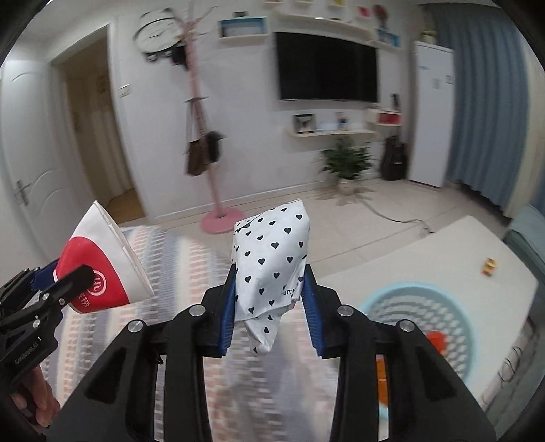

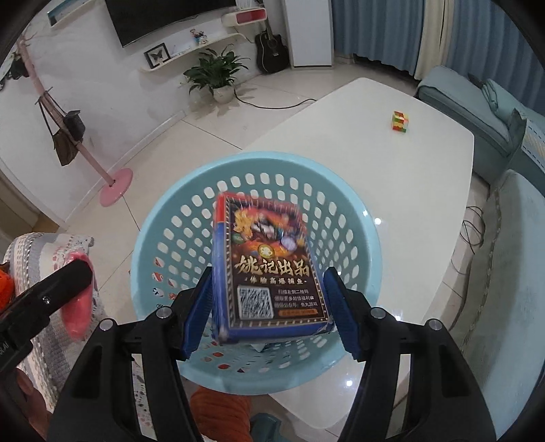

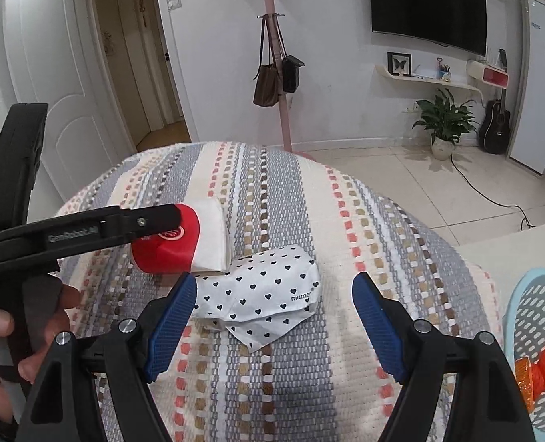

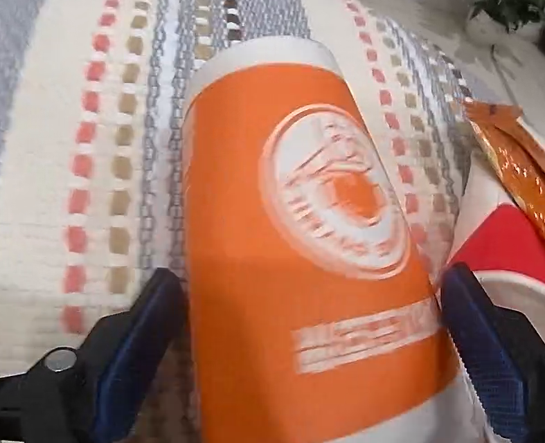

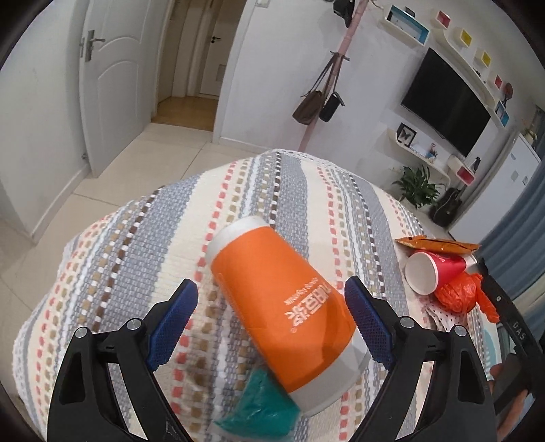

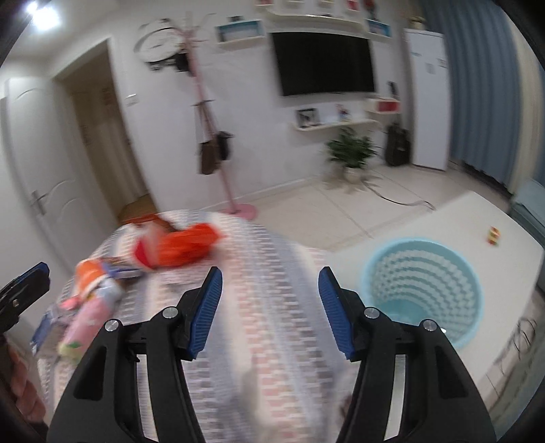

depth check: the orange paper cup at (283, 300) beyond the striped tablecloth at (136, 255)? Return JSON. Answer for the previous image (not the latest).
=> {"result": false}
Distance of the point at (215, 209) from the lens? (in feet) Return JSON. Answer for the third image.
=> {"result_ft": 0.7}
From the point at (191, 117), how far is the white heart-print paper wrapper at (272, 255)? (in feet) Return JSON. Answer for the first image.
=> {"result_ft": 4.9}
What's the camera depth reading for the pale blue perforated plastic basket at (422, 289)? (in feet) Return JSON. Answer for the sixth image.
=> {"result_ft": 1.3}
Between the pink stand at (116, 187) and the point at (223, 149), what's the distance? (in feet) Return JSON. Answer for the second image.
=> {"result_ft": 3.0}
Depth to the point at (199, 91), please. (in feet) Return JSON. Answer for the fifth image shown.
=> {"result_ft": 8.2}
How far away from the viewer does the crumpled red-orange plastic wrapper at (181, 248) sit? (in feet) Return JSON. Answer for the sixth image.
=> {"result_ft": 0.9}
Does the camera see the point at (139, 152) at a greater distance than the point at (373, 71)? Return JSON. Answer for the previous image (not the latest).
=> {"result": true}
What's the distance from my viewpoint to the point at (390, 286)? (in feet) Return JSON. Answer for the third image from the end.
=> {"result_ft": 0.3}
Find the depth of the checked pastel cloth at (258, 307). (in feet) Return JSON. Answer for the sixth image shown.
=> {"result_ft": 0.8}
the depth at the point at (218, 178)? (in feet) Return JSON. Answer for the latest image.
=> {"result_ft": 6.1}
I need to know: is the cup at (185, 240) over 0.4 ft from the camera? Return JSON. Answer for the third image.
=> {"result": true}
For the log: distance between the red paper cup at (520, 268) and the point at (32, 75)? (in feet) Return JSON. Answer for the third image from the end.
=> {"result_ft": 0.6}
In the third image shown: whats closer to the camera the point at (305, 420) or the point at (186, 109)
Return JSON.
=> {"result": "point at (305, 420)"}
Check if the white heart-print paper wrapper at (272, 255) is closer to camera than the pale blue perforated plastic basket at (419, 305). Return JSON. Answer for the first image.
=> {"result": true}
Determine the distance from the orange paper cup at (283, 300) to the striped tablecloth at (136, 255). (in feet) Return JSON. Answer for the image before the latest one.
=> {"result_ft": 0.4}
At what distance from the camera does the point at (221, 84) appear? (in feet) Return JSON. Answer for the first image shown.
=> {"result_ft": 4.5}
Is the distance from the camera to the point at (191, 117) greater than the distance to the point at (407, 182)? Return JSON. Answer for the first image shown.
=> {"result": false}
